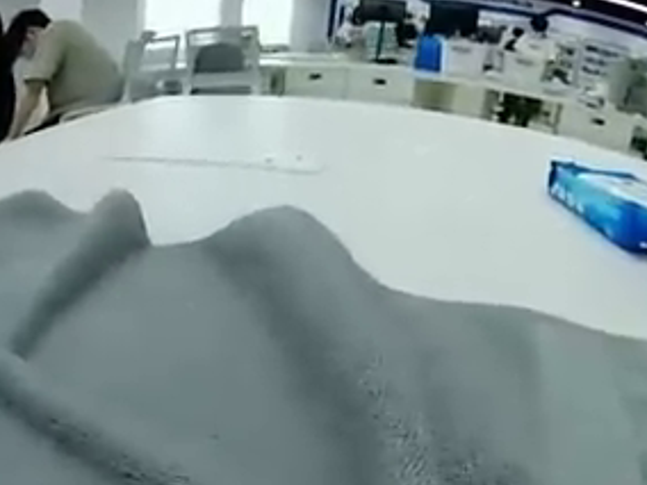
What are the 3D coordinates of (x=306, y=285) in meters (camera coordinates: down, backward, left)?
(0.017, -0.186, 0.007)

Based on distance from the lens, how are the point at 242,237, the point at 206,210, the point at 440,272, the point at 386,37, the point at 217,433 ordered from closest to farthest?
the point at 217,433, the point at 242,237, the point at 440,272, the point at 206,210, the point at 386,37

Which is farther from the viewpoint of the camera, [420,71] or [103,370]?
[420,71]

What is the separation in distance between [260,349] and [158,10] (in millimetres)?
5251

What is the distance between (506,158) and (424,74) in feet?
7.487

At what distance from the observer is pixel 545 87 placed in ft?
8.730

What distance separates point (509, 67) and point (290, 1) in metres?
4.422

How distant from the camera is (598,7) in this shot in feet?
16.384

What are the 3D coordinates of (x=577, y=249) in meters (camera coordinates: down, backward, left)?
(-0.001, -0.321, -0.186)

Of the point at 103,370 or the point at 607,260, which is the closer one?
the point at 103,370

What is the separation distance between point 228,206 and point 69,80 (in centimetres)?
187.5

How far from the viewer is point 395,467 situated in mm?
112

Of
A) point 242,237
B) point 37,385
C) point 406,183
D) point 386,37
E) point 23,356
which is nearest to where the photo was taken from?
point 37,385

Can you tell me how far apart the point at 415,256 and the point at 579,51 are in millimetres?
6039

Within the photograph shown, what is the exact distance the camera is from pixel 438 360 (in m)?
0.166

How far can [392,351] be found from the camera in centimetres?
14.8

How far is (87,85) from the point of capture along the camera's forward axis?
6.022 ft

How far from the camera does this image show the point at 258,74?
258.9 cm

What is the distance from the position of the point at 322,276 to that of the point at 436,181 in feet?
0.989

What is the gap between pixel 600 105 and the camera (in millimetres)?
2141

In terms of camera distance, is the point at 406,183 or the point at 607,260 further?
the point at 406,183

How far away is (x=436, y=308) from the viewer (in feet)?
0.666

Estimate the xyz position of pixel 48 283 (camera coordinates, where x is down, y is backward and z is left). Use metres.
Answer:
(0.013, -0.224, 0.145)
